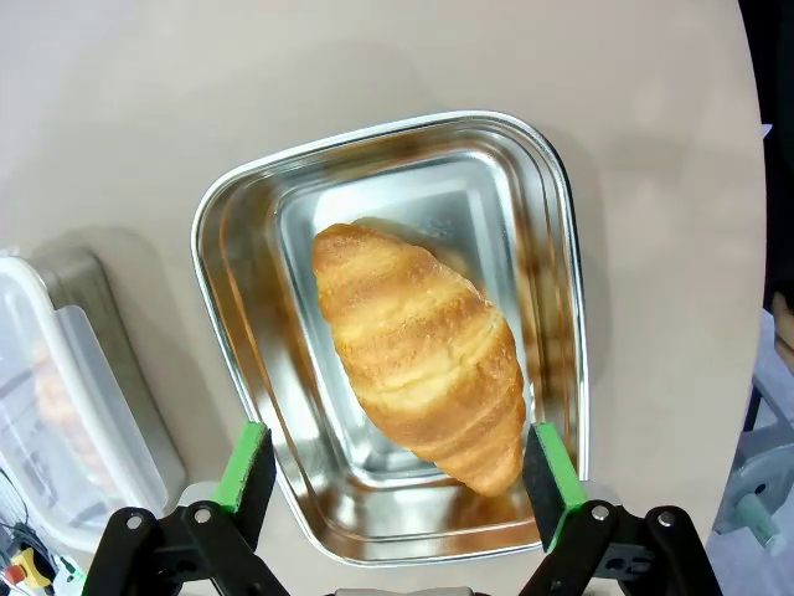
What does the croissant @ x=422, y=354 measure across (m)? 0.07
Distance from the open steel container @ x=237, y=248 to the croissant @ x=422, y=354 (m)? 0.08
